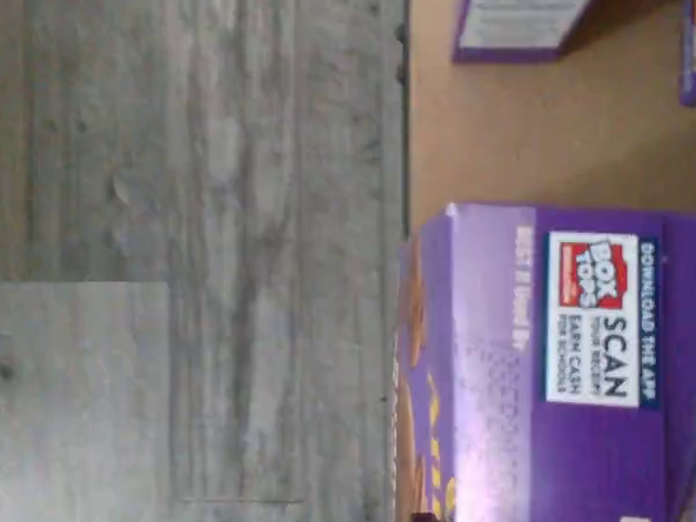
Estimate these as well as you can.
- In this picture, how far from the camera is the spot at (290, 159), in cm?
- 40.5 cm from the camera.
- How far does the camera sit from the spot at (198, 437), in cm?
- 40.4 cm from the camera.
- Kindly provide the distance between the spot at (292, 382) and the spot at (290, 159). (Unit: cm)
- Best guess: 12.7 cm.
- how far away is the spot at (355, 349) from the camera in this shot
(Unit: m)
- Around 0.401 m.
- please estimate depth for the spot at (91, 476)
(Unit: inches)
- The camera is 16.0 in from the spot at (91, 476).
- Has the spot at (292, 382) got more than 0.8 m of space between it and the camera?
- no
